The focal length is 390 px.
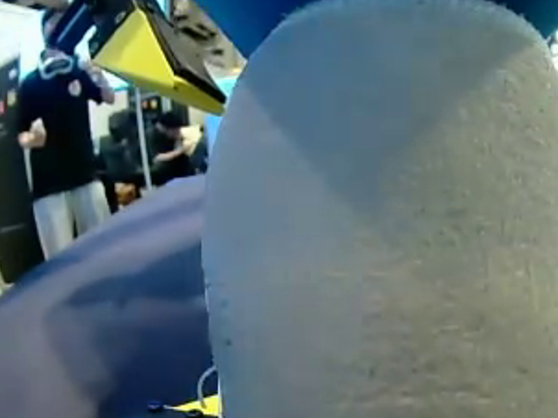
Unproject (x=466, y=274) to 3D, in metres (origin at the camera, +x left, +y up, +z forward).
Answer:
(-0.023, -0.008, 0.044)

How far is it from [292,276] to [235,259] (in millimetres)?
10

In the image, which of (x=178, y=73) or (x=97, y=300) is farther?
(x=97, y=300)

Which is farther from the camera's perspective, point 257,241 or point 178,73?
point 178,73

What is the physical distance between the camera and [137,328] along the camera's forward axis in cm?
23.5

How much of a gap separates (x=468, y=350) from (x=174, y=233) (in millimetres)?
427

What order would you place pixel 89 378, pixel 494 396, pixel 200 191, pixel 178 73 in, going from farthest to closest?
1. pixel 200 191
2. pixel 89 378
3. pixel 178 73
4. pixel 494 396

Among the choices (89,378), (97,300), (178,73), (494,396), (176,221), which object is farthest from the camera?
(176,221)

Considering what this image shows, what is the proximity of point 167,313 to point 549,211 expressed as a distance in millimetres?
244

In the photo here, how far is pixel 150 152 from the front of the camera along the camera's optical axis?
11.294 feet

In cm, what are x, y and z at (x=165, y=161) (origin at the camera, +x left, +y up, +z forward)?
(106.7, 43.4, 348.1)

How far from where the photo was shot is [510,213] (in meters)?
0.043

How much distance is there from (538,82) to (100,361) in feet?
0.783

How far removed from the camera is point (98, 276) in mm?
349

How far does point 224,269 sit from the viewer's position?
0.193 feet

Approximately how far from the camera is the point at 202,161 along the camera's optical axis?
4011 millimetres

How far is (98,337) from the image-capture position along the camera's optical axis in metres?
0.230

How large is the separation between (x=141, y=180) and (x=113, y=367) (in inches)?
132.36

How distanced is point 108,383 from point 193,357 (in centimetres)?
5.2

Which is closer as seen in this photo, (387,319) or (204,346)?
(387,319)

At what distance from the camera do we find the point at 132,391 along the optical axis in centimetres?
17.1

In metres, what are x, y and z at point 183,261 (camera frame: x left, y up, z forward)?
(0.088, -0.045, 0.343)

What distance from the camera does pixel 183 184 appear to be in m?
0.861
